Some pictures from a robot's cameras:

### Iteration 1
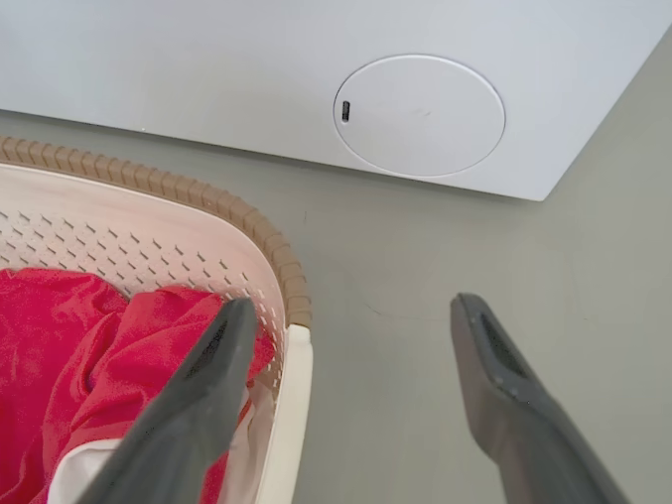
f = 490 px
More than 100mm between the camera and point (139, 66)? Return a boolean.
True

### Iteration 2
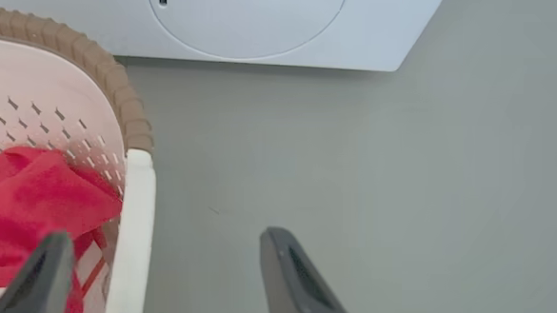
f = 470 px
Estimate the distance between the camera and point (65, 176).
202mm.
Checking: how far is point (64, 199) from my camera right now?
201mm.
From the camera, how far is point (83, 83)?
178mm.
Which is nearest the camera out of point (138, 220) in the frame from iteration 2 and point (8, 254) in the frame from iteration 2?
Point (138, 220) in the frame from iteration 2.
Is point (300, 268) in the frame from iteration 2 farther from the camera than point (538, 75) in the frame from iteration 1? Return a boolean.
False
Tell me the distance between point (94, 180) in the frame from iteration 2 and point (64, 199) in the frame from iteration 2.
19mm.
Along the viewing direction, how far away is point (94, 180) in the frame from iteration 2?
214mm.
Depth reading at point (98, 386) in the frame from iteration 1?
218mm.
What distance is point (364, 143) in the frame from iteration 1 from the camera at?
292mm.
